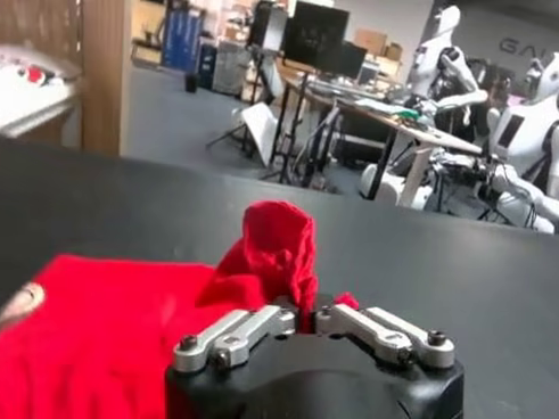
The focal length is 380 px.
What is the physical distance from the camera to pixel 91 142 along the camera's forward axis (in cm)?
107.7

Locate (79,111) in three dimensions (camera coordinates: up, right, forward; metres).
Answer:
(0.276, -0.562, 1.056)

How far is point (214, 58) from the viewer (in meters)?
5.982

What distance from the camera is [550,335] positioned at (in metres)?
0.407

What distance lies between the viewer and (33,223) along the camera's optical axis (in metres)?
0.371

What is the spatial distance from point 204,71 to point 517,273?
6230 millimetres

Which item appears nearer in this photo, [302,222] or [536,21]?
[302,222]

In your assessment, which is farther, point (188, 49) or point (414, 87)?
point (188, 49)

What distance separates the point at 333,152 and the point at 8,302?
13.083 ft

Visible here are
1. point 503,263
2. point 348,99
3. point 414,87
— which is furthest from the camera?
point 414,87

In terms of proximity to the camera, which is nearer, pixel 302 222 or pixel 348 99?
pixel 302 222

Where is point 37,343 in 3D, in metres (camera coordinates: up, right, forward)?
(-0.081, -0.147, 0.227)

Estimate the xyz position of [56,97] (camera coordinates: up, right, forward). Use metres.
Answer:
(0.253, -0.503, 0.849)

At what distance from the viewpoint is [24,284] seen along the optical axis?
0.975 feet

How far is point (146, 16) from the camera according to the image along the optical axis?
592.5cm

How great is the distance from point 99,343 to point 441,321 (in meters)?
0.319

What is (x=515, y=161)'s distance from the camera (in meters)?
1.796

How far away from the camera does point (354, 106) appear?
208.0 centimetres

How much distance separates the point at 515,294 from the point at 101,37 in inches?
43.50

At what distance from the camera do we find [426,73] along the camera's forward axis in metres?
2.677

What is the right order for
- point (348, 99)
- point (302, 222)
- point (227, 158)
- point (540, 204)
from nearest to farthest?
point (302, 222), point (540, 204), point (348, 99), point (227, 158)

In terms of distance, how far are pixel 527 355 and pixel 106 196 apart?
0.491 metres

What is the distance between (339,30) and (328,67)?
19.8 cm
